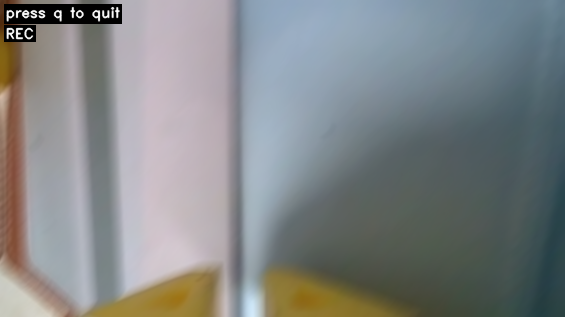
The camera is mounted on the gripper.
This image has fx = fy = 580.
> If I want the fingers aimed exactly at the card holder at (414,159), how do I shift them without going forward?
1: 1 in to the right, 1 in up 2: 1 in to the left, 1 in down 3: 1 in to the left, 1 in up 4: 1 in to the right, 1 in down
1: 1 in to the right, 1 in up
